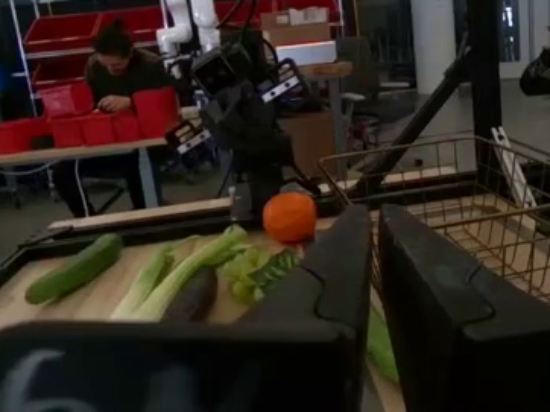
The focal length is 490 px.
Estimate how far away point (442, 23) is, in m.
5.44
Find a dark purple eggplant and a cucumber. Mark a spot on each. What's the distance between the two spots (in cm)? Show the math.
Dark purple eggplant: pixel (189, 307), depth ≈ 48.9 cm
Cucumber: pixel (97, 256), depth ≈ 65.4 cm
Offset in the image plane ≈ 17.2 cm
Depth offset = 65.4 - 48.9 = 16.5 cm
Straight-line distance = √(offset in the image plane² + depth offset²) = √(17.2² + 16.5²) = 23.8 cm
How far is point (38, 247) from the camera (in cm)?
73.4
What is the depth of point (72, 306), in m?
0.57
